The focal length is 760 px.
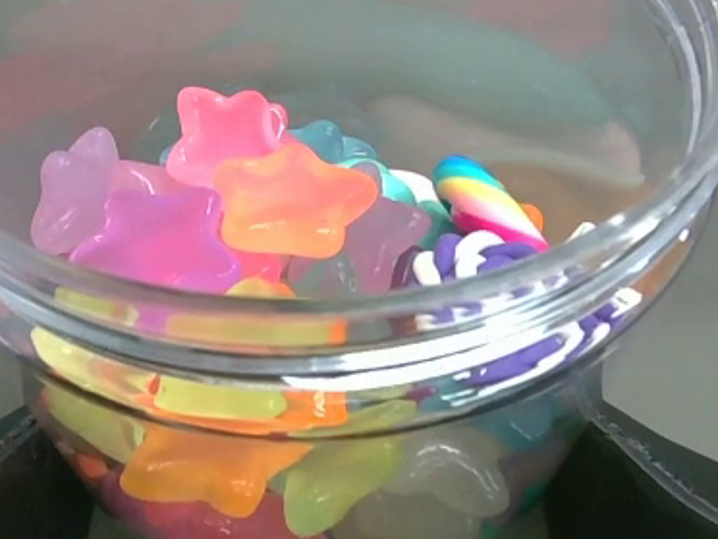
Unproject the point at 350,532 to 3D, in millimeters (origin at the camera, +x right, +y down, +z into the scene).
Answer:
(-1, 32, 90)

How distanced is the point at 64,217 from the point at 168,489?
0.135ft

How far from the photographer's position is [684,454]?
0.103 meters

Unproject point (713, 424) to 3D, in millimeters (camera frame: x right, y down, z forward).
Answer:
(71, 31, 154)

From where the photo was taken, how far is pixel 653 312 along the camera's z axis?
16.9 centimetres

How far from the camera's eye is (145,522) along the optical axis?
0.305ft

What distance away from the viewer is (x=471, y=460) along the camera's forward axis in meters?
0.090

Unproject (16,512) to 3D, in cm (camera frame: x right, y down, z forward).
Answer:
(-4.7, 3.4, 10.0)

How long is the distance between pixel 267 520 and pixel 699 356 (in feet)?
0.373

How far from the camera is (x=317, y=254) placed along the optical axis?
10.1cm

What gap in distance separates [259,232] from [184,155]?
0.020 meters

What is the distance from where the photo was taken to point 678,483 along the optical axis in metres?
0.092

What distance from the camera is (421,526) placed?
9.4 cm

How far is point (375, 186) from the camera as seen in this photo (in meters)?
0.109

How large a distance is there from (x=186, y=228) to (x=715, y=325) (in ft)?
0.401

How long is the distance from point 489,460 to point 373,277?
2.8cm

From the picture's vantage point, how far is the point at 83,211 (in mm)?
102
